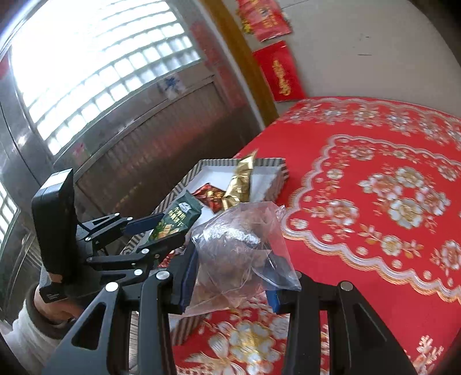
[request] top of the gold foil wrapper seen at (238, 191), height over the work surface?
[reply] 5.0 centimeters.
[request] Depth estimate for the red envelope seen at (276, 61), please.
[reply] 55.1 centimeters.
